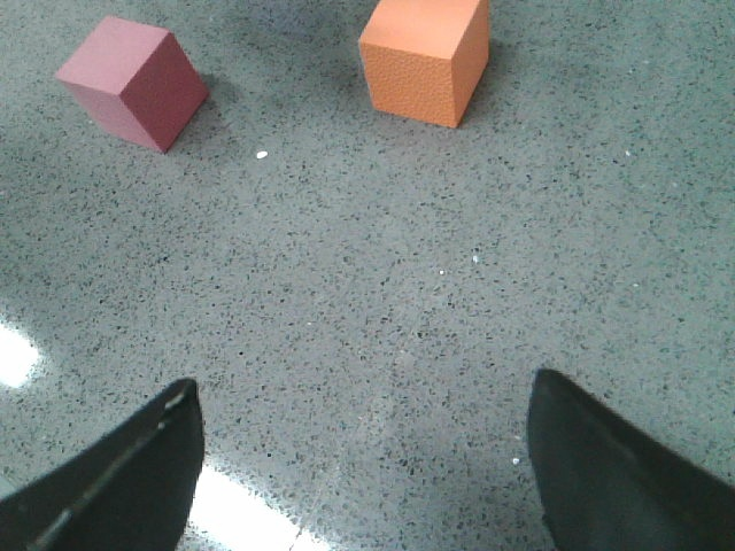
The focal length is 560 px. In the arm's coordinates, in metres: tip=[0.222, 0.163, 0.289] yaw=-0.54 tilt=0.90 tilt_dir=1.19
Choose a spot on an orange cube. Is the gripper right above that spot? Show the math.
Orange cube: at (425, 60)
Going straight down, the gripper lands at: (458, 515)
Error right in the picture ≈ 0.011 m (measured parallel to the ground, though from here the point appears left of the landing spot)
Error up in the picture ≈ 0.234 m
Picture right, in the arm's axes = (cos(yaw), sin(yaw)) = (cos(-0.54), sin(-0.54)) = (0.858, -0.514)
Picture up, in the arm's axes = (-sin(yaw), cos(yaw)) = (0.514, 0.858)
Move = error right × picture right + error up × picture up = 0.011 × (0.858, -0.514) + 0.234 × (0.514, 0.858) = (0.130, 0.195) m
New position = tip + move = (0.222, 0.163) + (0.130, 0.195) = (0.352, 0.358) m
Distance to move = √(0.130² + 0.195²) = 0.234 m
Lined up (within 0.02 m)? 0.234 ≥ 0.02, so no
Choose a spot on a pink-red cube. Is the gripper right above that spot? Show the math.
Pink-red cube: at (133, 84)
Going straight down, the gripper lands at: (458, 515)
Error right in the picture ≈ -0.174 m
Error up in the picture ≈ 0.253 m
Picture right, in the arm's axes = (cos(yaw), sin(yaw)) = (cos(-0.54), sin(-0.54)) = (0.858, -0.514)
Picture up, in the arm's axes = (-sin(yaw), cos(yaw)) = (0.514, 0.858)
Move = error right × picture right + error up × picture up = -0.174 × (0.858, -0.514) + 0.253 × (0.514, 0.858) = (-0.019, 0.307) m
New position = tip + move = (0.222, 0.163) + (-0.019, 0.307) = (0.203, 0.470) m
Distance to move = √((-0.019)² + 0.307²) = 0.308 m
Lined up (within 0.02 m)? 0.308 ≥ 0.02, so no
